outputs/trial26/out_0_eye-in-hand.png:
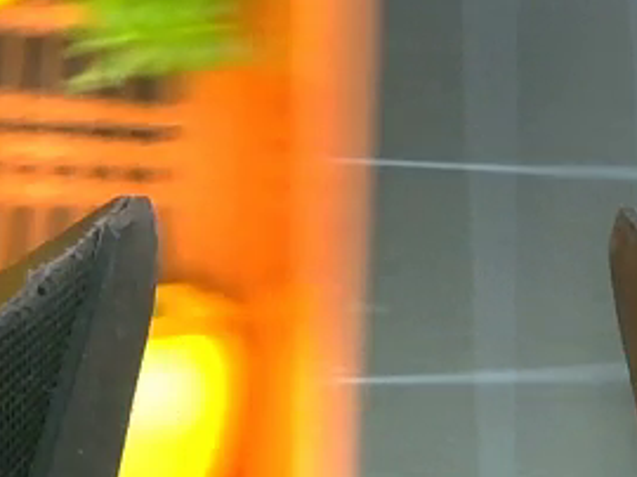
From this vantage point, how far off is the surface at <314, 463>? 0.298 metres, roughly.
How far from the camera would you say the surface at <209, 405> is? About 0.355 metres.
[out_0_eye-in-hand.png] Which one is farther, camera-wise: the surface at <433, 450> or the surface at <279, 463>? The surface at <433, 450> is further away.
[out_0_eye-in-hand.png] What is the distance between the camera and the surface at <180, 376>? Approximately 0.352 metres.
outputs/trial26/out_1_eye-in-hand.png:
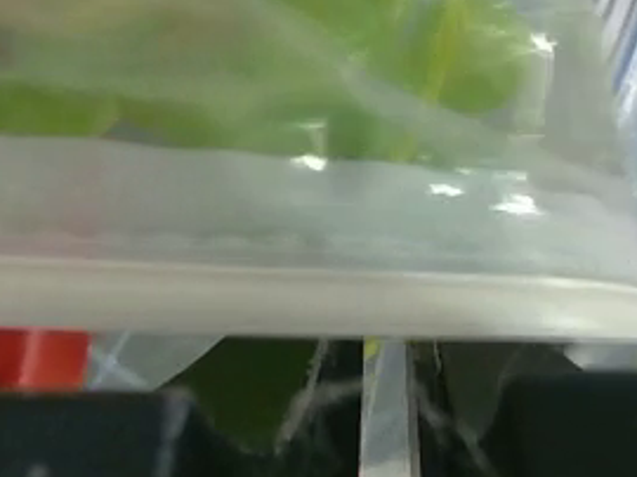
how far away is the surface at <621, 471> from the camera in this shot Close to 0.032 metres.
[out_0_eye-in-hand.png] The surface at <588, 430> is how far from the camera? The depth is 0.493 metres.
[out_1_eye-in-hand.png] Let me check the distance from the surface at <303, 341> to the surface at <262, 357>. The distance is about 0.005 metres.
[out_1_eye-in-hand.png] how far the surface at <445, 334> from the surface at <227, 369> approx 0.021 metres
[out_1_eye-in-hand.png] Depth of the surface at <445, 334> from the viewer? It's about 0.092 metres away.
